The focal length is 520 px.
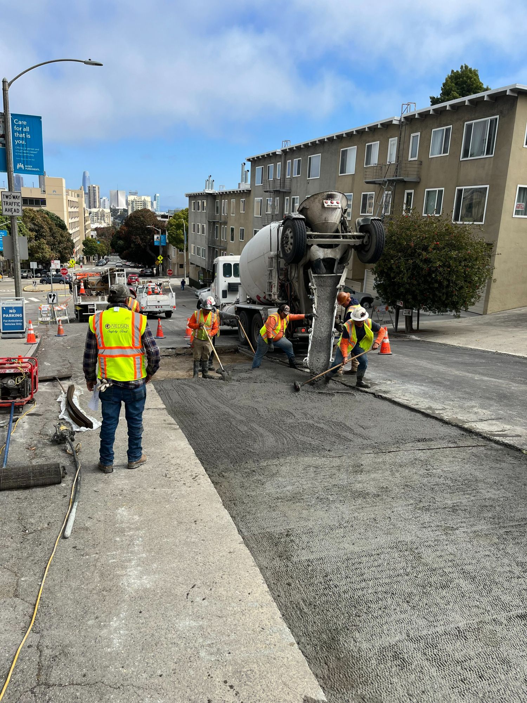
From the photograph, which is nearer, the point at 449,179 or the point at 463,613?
the point at 463,613

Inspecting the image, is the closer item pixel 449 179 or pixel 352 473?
pixel 352 473

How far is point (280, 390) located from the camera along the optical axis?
8750 millimetres

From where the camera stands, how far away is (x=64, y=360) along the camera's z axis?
41.2 feet

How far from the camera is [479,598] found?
347cm

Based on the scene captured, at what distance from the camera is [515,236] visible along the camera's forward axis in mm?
22922

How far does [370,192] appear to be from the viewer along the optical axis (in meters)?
30.6

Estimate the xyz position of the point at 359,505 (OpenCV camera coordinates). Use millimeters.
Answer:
(872, 1400, 4723)

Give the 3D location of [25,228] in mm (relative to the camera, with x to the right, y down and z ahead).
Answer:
(-28000, -14466, 61094)

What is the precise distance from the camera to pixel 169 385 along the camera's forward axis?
29.6ft

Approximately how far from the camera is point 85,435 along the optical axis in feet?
21.2

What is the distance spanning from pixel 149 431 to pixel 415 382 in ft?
16.3

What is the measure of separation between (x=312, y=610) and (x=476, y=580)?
3.99ft

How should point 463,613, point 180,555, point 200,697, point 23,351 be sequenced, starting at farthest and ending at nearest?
point 23,351, point 180,555, point 463,613, point 200,697

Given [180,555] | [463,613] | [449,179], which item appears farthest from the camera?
[449,179]

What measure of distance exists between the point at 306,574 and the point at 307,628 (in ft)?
1.74

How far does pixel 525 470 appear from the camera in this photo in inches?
214

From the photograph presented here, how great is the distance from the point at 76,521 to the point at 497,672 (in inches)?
129

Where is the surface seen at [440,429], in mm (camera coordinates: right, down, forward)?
(2281, 1008, 6688)

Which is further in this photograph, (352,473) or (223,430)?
(223,430)

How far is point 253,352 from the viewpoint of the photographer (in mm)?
13547

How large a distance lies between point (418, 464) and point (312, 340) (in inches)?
193

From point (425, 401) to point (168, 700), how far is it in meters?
6.18
